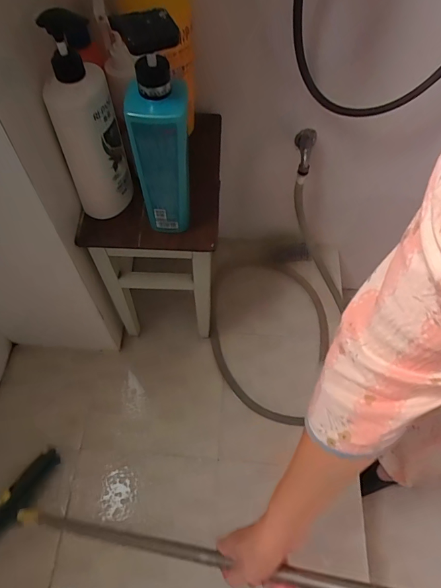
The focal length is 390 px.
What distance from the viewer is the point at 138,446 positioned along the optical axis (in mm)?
845

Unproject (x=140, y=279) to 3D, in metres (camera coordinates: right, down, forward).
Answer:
(-0.152, -0.028, 0.732)

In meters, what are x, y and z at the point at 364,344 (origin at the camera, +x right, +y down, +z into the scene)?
(0.123, 0.043, 0.335)

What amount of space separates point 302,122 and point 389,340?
1.994 feet

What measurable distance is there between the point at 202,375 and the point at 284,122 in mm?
585

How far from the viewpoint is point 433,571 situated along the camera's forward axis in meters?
0.920

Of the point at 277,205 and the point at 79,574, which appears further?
the point at 277,205

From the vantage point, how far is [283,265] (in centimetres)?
105.5

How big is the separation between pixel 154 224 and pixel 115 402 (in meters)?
0.475

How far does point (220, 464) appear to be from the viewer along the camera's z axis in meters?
0.835

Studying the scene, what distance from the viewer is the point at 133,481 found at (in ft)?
2.632

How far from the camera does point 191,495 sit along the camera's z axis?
796mm

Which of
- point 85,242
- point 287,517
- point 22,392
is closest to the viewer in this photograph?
point 287,517

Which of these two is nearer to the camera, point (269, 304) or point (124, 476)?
point (124, 476)

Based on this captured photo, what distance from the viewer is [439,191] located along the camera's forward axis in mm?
230

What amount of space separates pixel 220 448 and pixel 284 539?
455mm

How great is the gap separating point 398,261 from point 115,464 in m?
0.745

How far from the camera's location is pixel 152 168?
0.493 m

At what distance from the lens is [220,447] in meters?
0.853

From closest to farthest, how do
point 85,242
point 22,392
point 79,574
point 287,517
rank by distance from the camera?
point 287,517 < point 85,242 < point 79,574 < point 22,392

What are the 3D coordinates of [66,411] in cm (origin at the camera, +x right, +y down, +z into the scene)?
(-37.2, 28.4, 92.0)

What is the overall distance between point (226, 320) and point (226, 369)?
0.412ft
